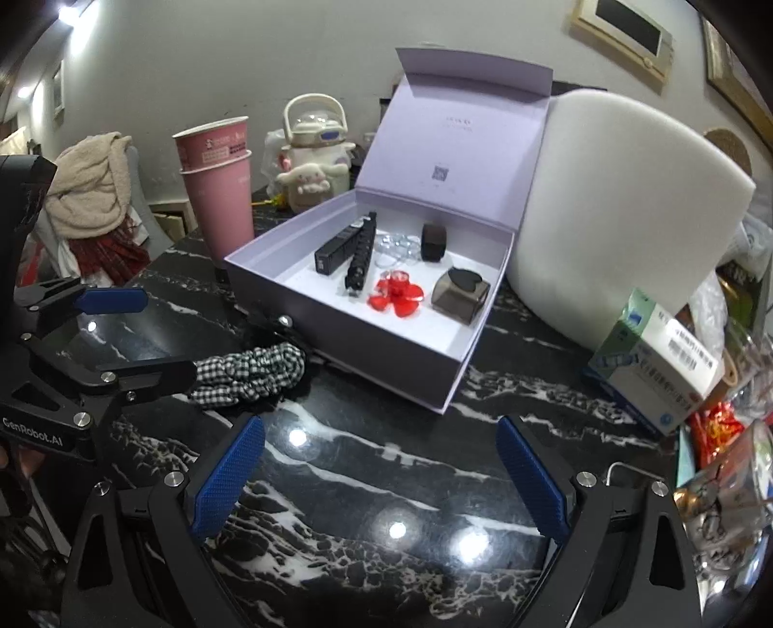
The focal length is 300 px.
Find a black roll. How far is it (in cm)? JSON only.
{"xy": [434, 243], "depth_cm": 32.3}
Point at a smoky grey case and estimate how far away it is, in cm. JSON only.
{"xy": [459, 290], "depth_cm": 26.1}
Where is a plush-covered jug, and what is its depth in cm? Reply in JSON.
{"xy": [314, 159], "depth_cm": 35.2}
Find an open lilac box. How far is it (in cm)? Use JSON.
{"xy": [387, 357], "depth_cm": 20.2}
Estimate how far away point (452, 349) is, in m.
0.250
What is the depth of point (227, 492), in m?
0.075
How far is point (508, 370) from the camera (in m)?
0.240
